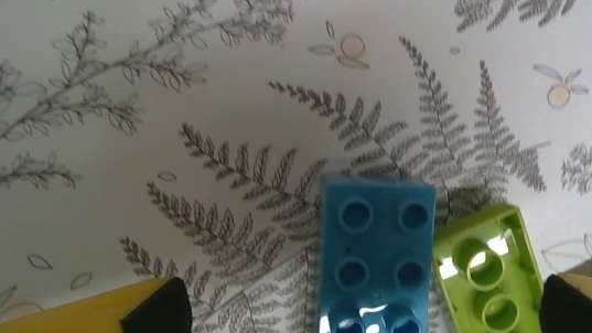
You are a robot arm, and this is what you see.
If the lime brick seen at (491, 310) were pushed toward the right edge of the photo, would it get horizontally farther from the glossy blue eight-stud brick seen at (375, 282)?
Yes.

If the lime brick seen at (491, 310) tows the glossy blue eight-stud brick seen at (375, 282) behind it, which way is the pair heading in the image, left or right?
Right.

